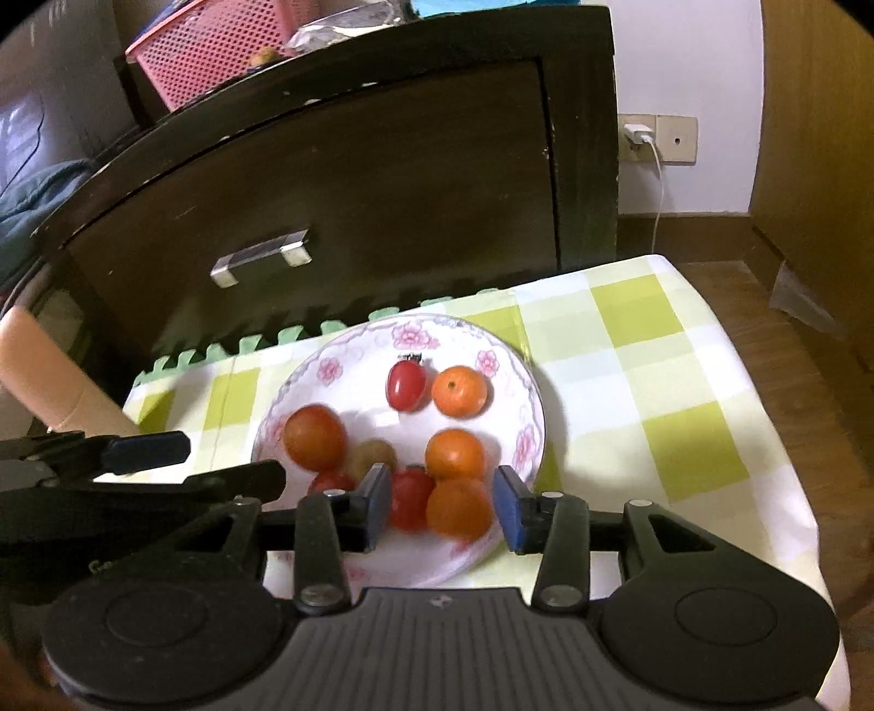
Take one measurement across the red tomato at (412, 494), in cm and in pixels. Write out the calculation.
Real size: about 3.7 cm
Edges: (409, 533), (415, 465)
Size in pixels = sqrt((415 - 409)^2 + (533 - 465)^2) = 68 px
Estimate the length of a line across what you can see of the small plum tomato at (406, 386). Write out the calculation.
Real size: about 3.3 cm
Edges: (403, 411), (411, 360)
Size in pixels = sqrt((411 - 403)^2 + (411 - 360)^2) = 52 px
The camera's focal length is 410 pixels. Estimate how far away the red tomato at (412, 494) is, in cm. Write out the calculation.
Depth = focal length * real size / size in pixels = 410 * 3.7 / 68 = 22.3 cm
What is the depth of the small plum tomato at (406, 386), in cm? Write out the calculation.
Depth = focal length * real size / size in pixels = 410 * 3.3 / 52 = 26.0 cm
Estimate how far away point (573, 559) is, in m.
0.068
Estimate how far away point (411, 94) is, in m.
0.204
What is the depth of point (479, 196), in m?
0.262
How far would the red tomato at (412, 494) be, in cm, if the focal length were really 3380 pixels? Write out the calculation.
Depth = focal length * real size / size in pixels = 3380 * 3.7 / 68 = 183.9 cm
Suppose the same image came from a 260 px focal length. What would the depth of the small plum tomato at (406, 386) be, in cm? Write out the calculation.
Depth = focal length * real size / size in pixels = 260 * 3.3 / 52 = 16.5 cm
